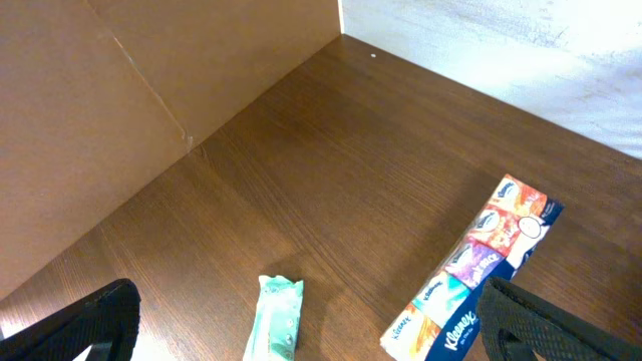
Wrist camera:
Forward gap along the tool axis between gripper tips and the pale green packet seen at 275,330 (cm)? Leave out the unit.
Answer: 19.5
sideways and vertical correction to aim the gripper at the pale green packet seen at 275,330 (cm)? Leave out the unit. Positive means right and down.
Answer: -5.4, 25.3
